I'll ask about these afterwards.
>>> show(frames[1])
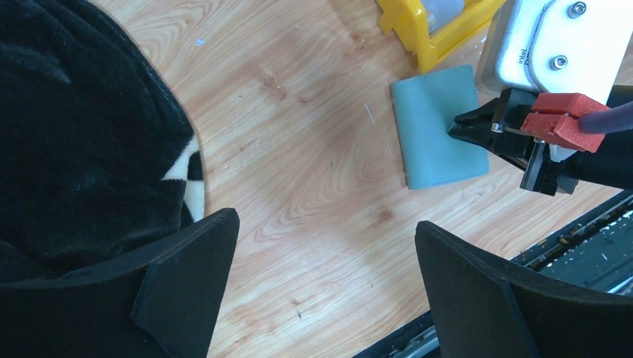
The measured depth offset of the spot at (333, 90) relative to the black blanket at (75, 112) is 0.10 metres.
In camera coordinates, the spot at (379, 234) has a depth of 0.33 metres.
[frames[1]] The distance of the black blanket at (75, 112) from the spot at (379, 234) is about 0.27 metres.
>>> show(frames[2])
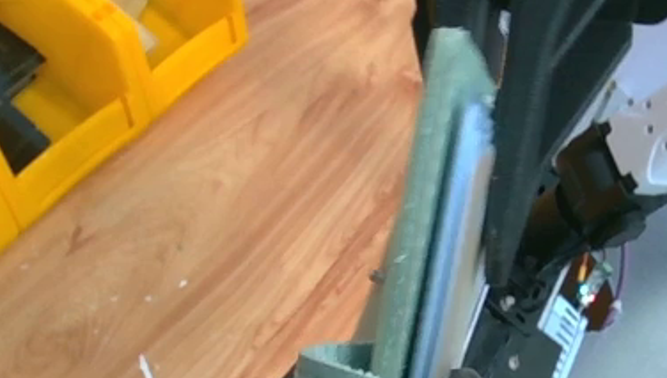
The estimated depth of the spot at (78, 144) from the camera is 0.48 metres.
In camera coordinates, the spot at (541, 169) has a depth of 0.14 metres.
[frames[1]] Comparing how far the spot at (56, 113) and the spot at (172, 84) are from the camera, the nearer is the spot at (56, 113).
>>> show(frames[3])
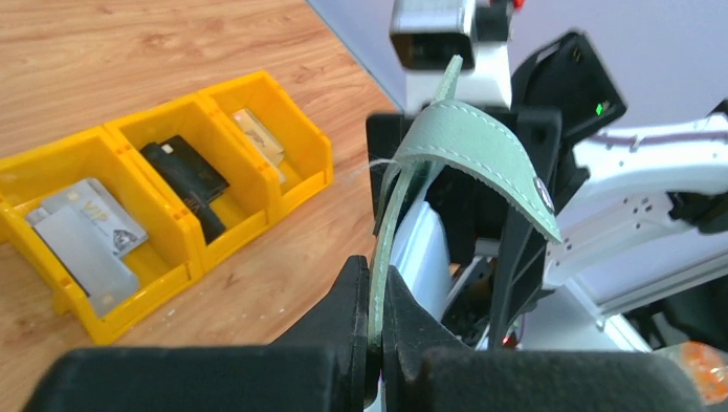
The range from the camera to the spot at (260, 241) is 0.58 metres.
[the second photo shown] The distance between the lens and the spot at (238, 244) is 0.55 metres.
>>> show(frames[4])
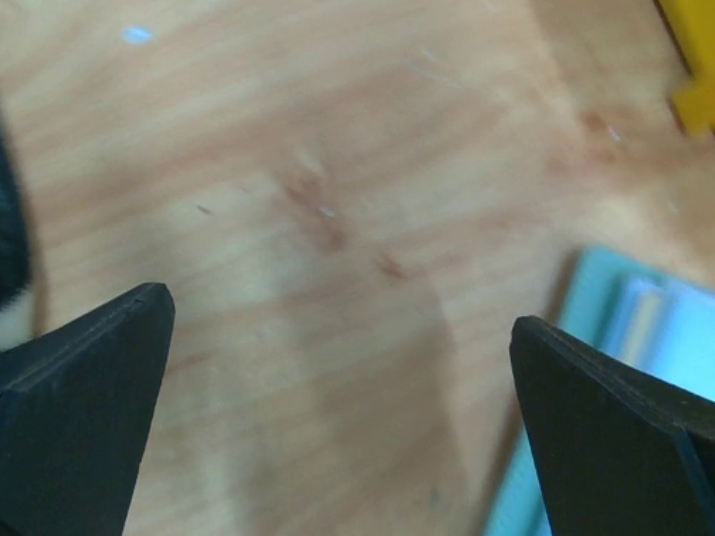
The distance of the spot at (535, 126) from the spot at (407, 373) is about 0.09 metres.
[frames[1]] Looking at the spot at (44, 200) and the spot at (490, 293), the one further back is the spot at (44, 200).
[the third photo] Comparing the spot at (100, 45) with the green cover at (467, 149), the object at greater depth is the spot at (100, 45).
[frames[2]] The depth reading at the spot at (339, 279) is 0.57 metres.
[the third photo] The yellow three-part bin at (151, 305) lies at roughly 0.44 metres from the camera.
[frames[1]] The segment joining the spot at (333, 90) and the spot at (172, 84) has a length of 0.15 metres.
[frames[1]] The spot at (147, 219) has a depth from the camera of 0.23 metres.
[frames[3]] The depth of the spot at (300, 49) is 0.83 metres.
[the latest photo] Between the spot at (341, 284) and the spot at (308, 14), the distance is 0.09 metres.
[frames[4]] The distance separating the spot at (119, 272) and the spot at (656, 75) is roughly 0.18 metres.
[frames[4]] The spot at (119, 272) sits 0.19 metres from the camera.
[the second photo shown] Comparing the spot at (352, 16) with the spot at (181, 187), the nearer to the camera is the spot at (181, 187).
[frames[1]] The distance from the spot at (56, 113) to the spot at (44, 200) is 0.06 metres.
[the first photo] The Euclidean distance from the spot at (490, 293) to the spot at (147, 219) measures 0.23 metres.
